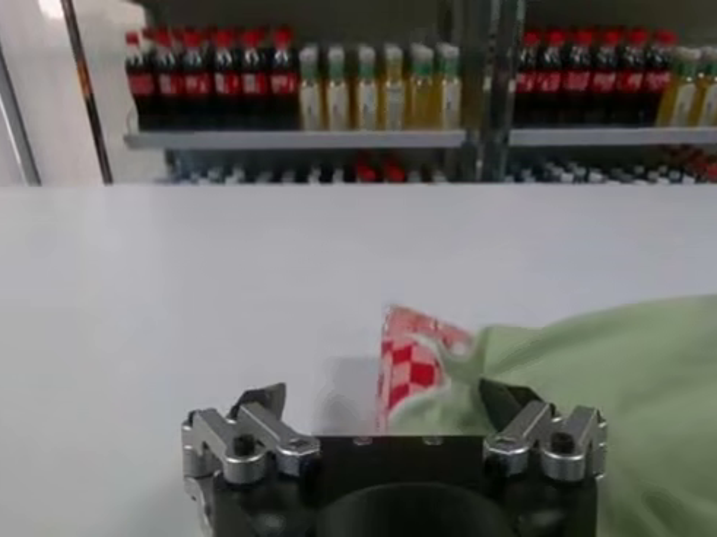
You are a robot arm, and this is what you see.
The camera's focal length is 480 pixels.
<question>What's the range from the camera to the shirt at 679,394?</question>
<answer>Estimated at 0.266 metres.</answer>
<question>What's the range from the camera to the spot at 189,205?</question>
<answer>Estimated at 0.548 metres.</answer>
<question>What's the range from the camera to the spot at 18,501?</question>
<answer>Estimated at 0.213 metres.</answer>
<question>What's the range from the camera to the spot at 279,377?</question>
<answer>Estimated at 0.289 metres.</answer>
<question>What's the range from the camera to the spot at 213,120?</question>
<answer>Estimated at 1.256 metres.</answer>
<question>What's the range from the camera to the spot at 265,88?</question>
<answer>Estimated at 1.219 metres.</answer>
